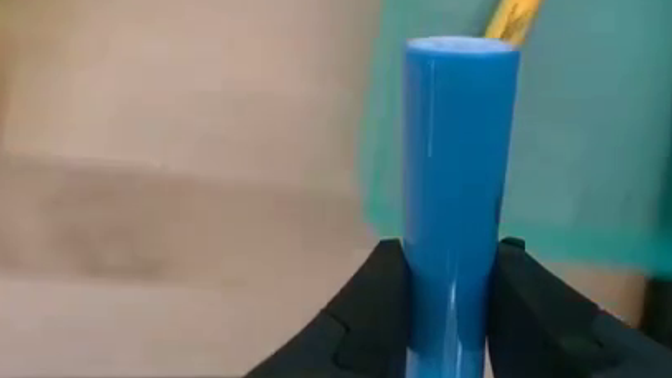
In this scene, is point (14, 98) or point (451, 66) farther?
point (14, 98)

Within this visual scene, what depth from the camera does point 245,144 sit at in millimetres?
233

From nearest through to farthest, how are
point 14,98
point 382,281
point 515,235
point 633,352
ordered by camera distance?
1. point 633,352
2. point 382,281
3. point 14,98
4. point 515,235

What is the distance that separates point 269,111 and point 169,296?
9.0cm

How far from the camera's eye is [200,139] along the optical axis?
9.09 inches

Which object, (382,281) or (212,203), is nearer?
(382,281)

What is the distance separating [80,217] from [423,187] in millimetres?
189

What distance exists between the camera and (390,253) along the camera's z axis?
0.301ft

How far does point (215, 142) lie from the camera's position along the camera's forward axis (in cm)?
23.2

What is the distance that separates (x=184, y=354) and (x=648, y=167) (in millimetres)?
239

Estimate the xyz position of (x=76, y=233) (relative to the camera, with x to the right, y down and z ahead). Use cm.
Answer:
(-10.4, 1.8, 23.0)

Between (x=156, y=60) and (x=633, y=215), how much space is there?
0.24 meters

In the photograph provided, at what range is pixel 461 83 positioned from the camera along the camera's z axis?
0.07 metres

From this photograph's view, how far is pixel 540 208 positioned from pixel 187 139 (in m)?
0.17

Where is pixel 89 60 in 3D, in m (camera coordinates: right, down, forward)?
(-0.097, -0.051, 0.222)

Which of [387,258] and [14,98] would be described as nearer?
[387,258]

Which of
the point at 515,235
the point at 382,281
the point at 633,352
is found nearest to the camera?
the point at 633,352

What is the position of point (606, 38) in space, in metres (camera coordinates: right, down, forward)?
(0.133, -0.074, 0.243)

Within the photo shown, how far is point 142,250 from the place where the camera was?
0.23 m

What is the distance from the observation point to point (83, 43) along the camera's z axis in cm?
22.1

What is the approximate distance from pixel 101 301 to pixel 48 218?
0.130ft

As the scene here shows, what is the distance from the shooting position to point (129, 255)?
23.3 cm

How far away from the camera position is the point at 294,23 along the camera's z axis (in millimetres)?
229
